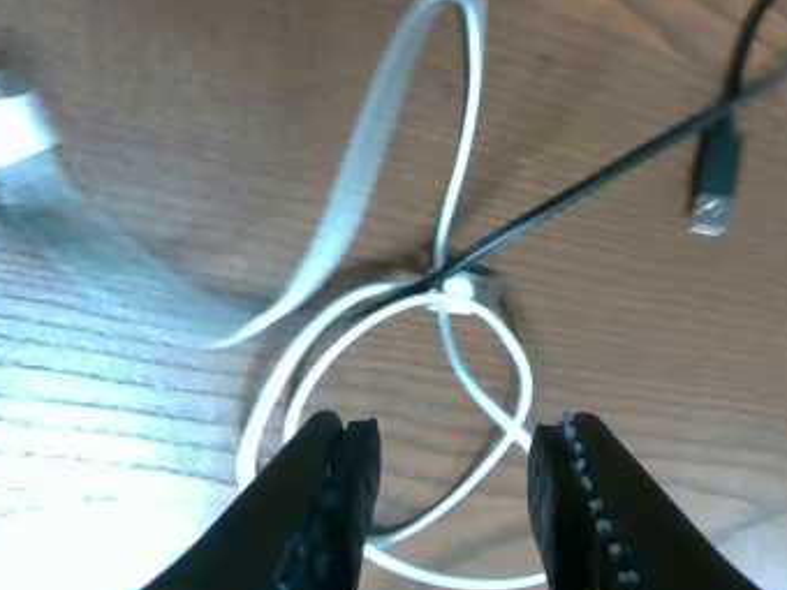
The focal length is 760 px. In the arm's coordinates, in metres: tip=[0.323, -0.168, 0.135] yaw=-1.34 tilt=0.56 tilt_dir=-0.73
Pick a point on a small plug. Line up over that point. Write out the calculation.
Small plug: pixel (721, 144)
Spot straight below the gripper: (228, 240)
Gap right in the picture ≈ 0.191 m
Gap up in the picture ≈ 0.023 m
Picture right, in the arm's axes = (cos(yaw), sin(yaw)) = (cos(-1.34), sin(-1.34)) = (0.229, -0.973)
Picture up, in the arm's axes = (-sin(yaw), cos(yaw)) = (0.973, 0.229)
Move = gap right * picture right + gap up * picture up = 0.191 * (0.229, -0.973) + 0.023 * (0.973, 0.229) = (0.066, -0.181) m
Goal = tip + move = (0.323, -0.168) + (0.066, -0.181) = (0.389, -0.349) m
Length of the move = sqrt(0.066^2 + (-0.181)^2) = 0.193 m
Lined up already (within 0.02 m)? 0.193 >= 0.02, so no
